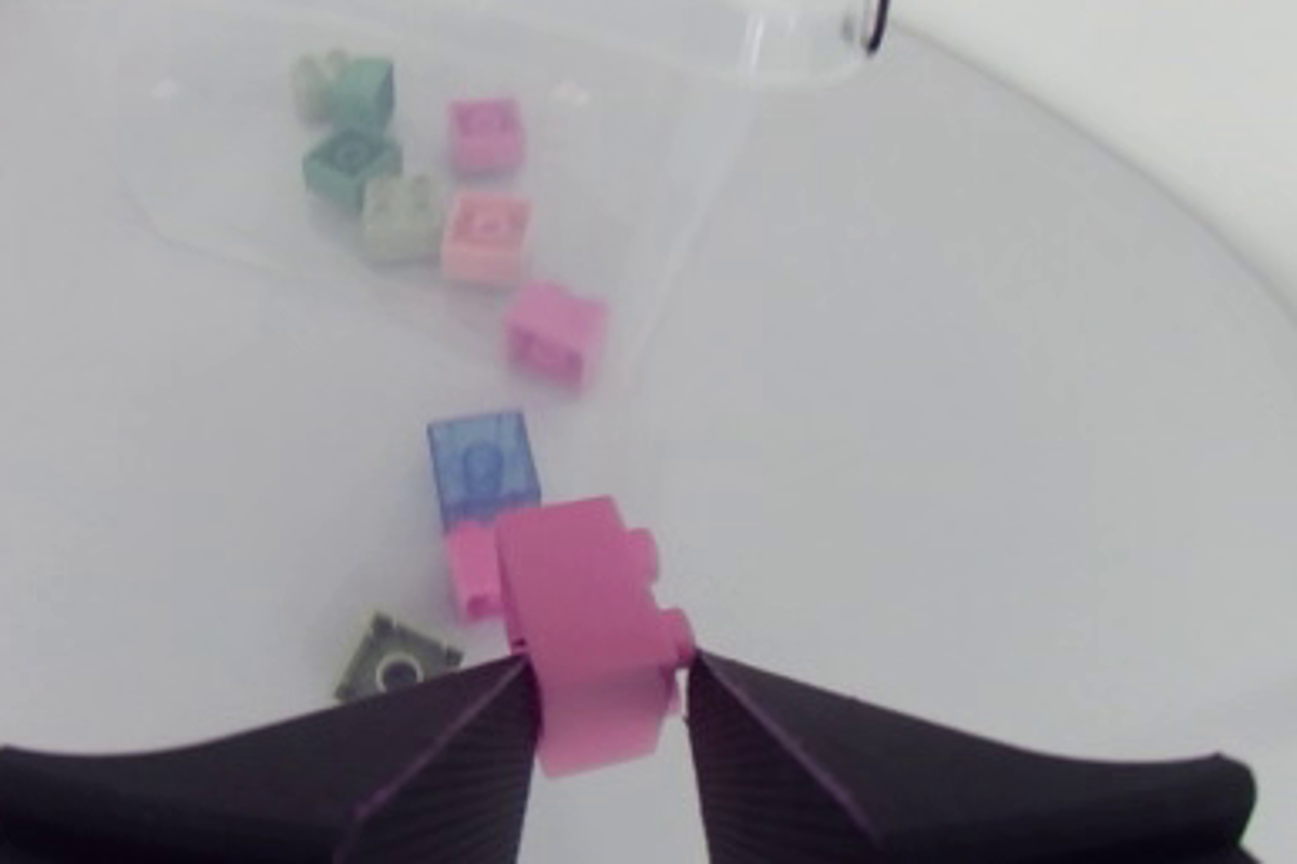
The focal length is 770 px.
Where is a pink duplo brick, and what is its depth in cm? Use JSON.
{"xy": [606, 643], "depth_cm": 10.1}
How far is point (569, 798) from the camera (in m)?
0.213
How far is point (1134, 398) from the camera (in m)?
0.336
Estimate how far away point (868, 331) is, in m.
0.319
